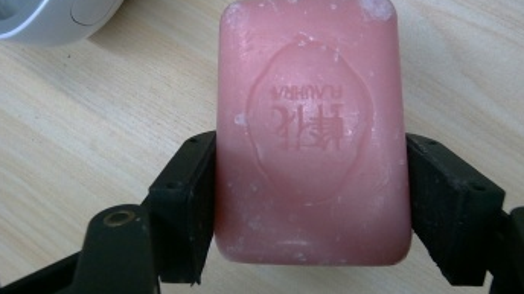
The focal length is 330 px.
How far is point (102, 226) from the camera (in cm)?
6.5
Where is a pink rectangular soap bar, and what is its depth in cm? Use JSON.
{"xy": [313, 201], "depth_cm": 8.2}
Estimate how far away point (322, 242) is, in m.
0.082
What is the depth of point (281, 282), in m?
0.165
